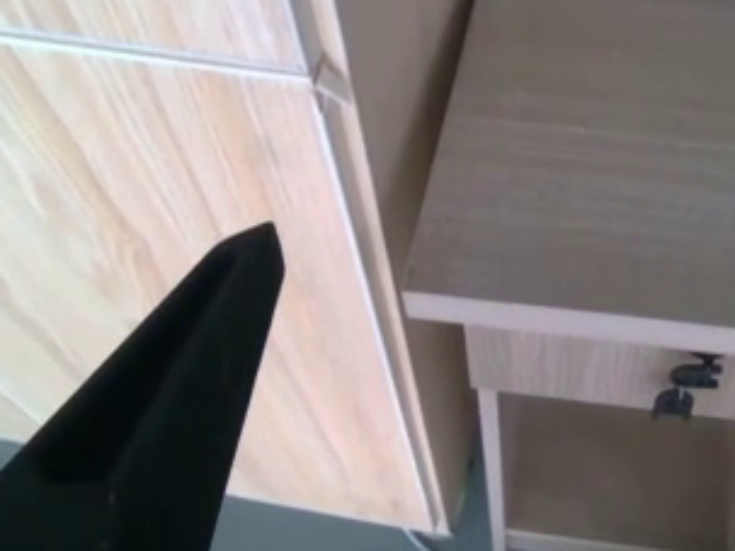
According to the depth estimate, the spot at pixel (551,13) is 21.5 inches from the camera.
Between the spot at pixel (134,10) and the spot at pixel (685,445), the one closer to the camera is the spot at pixel (134,10).
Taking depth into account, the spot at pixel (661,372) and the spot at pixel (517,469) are 20.9 inches apart.
